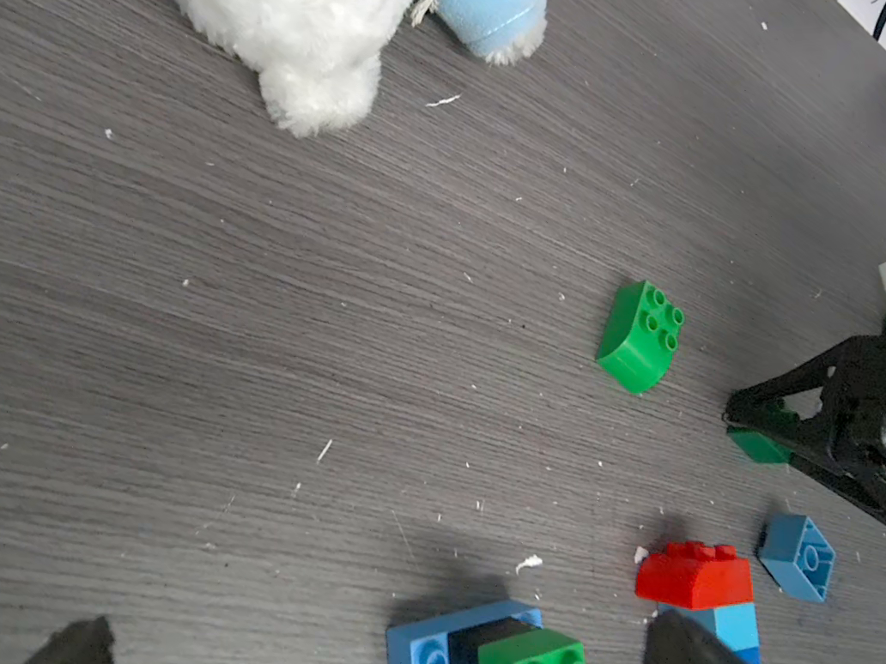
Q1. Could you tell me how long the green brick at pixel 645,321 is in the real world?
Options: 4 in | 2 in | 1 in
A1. 2 in

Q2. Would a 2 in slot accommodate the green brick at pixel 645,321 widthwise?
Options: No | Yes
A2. Yes

